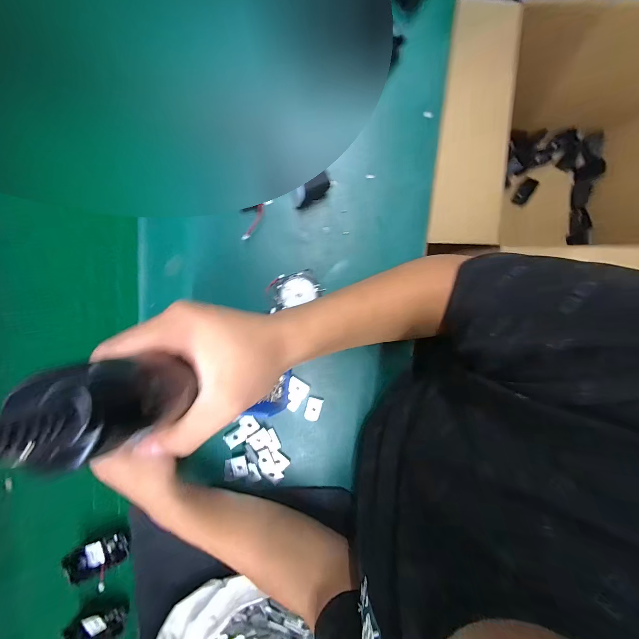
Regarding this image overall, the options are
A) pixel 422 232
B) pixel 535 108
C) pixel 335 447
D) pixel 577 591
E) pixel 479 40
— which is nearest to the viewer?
pixel 577 591

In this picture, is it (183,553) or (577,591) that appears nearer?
(577,591)

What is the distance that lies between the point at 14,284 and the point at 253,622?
1.772 ft

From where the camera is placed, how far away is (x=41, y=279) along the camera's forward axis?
16.34 inches

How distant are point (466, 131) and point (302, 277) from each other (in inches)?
16.07

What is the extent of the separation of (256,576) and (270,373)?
0.286m

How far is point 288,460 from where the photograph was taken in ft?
1.277

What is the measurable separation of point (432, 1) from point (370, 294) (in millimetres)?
340

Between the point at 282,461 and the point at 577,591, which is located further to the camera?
the point at 282,461

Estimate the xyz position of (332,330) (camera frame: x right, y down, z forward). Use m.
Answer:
(0.011, 0.009, 0.232)

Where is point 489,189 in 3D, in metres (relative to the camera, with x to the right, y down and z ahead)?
(0.280, -0.215, 0.477)

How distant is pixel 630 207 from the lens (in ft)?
2.827

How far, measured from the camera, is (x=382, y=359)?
1.233 ft

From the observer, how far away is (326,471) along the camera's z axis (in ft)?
1.300

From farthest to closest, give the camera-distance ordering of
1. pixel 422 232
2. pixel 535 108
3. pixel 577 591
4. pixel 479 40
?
pixel 535 108 → pixel 479 40 → pixel 422 232 → pixel 577 591

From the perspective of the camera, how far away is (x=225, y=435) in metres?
0.380

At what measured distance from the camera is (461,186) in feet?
1.667

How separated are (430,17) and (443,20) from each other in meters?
0.016

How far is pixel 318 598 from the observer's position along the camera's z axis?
0.313 m

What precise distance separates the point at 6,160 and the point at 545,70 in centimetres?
106.0

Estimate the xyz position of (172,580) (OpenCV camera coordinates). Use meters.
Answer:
(-0.201, 0.358, 0.395)

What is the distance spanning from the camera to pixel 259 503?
0.382 m

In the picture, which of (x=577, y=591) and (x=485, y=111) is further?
(x=485, y=111)
